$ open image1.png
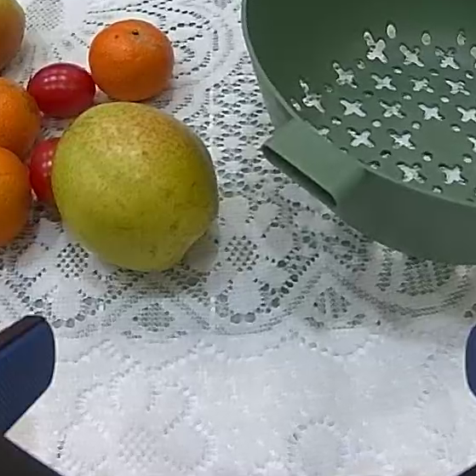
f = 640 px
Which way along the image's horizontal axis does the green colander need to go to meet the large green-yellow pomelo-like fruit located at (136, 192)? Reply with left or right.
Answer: left
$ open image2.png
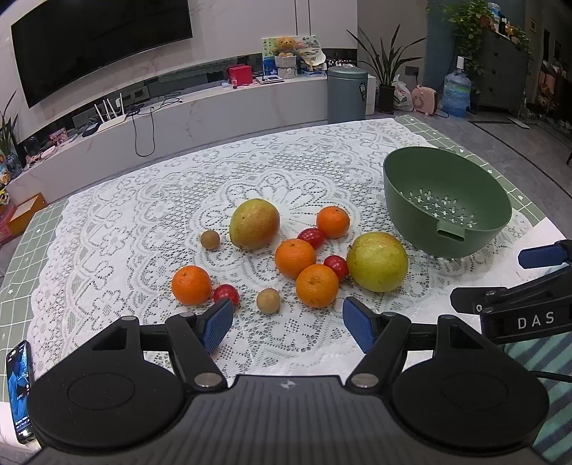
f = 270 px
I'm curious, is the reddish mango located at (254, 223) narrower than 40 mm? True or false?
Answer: False.
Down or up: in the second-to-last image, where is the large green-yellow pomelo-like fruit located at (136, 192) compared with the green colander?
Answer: down
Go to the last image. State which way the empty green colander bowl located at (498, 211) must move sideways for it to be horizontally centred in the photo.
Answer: left
